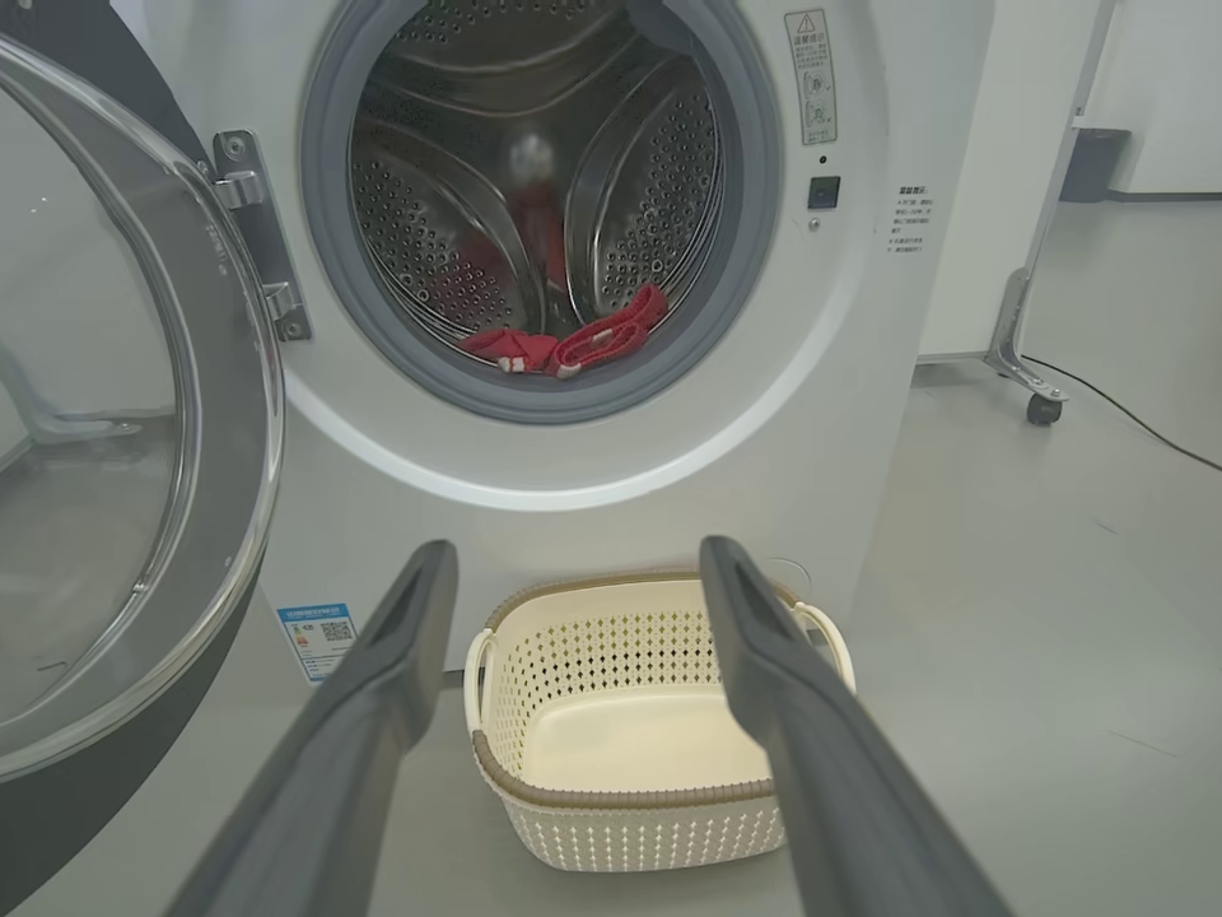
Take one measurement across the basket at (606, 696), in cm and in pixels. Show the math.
True span ≈ 22.0 cm
Edges: (581, 582), (645, 870)
Span in pixels = sqrt((645 - 581)^2 + (870 - 582)^2) = 295 px
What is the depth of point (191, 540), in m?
0.317
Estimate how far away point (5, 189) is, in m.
0.228
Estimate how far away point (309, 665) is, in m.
0.586
